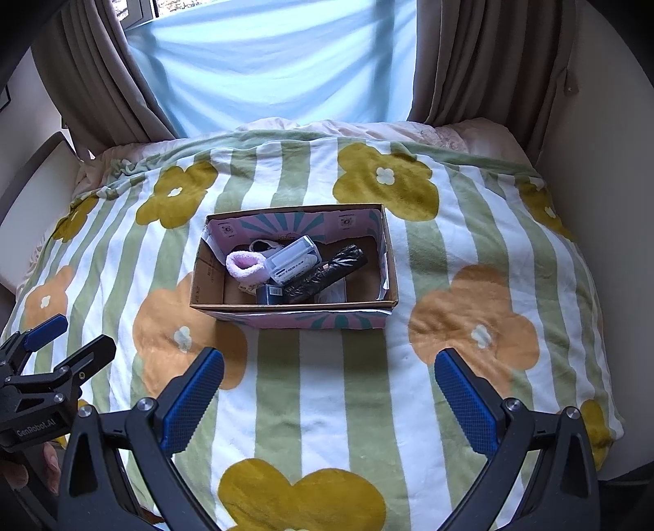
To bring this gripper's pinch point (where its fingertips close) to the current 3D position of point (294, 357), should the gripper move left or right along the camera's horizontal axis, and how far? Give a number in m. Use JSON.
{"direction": "left", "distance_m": 0.056}

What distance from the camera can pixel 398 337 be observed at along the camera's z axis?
0.410 meters

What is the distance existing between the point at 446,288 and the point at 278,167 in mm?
494

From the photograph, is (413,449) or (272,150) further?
(272,150)

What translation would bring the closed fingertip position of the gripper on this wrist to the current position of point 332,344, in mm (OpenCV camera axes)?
(8, 71, 275)

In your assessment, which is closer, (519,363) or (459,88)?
(519,363)

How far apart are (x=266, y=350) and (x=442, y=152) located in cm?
67.7

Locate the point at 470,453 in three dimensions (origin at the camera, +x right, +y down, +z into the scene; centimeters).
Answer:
(22.4, 27.4, 27.3)

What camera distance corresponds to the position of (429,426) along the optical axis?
0.314 m

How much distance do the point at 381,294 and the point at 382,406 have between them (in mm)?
182

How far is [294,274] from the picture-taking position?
16.30 inches

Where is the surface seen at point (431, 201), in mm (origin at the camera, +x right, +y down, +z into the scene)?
(227, -171, 498)

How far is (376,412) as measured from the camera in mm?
344

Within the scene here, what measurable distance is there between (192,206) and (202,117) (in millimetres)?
643

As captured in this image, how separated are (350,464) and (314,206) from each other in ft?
1.331

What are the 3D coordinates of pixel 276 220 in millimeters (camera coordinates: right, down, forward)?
(-89, -103, 424)

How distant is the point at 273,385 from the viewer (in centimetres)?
37.4

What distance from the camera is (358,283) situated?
0.440m

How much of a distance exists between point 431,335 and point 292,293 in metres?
0.254

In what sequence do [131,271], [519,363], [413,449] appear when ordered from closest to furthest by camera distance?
[413,449] < [519,363] < [131,271]

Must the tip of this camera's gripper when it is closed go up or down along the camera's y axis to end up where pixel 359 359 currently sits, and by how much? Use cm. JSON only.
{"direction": "down", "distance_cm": 9.5}

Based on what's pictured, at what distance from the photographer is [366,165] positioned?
1.808 ft

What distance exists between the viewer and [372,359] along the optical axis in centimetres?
39.2

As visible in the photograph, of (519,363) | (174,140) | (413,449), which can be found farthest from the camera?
(174,140)

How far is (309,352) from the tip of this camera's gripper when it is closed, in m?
0.283

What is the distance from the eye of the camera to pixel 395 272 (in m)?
0.345

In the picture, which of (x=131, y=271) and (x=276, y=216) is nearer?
(x=276, y=216)
